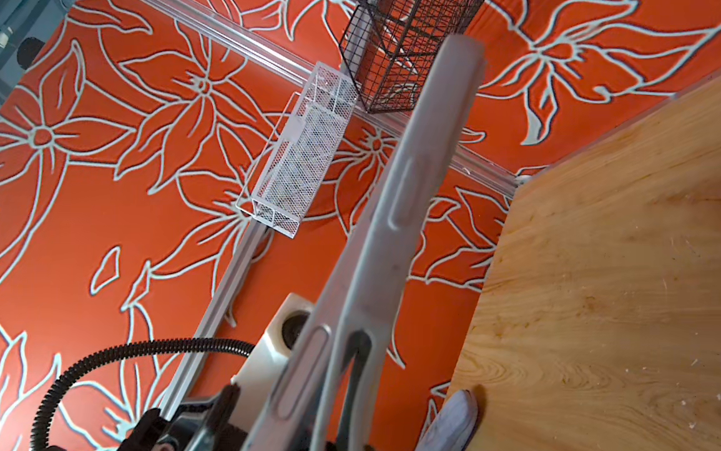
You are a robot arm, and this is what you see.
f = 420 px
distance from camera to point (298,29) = 743 millimeters
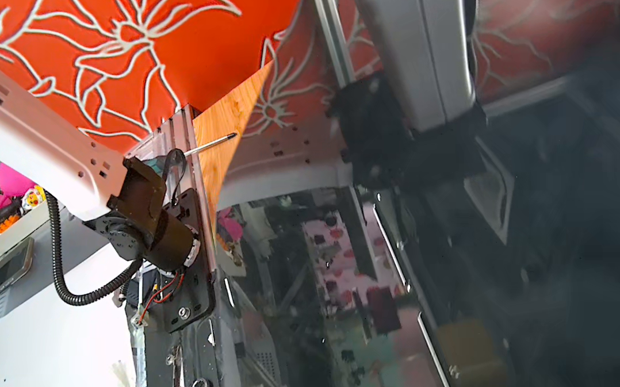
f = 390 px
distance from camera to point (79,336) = 513 millimeters
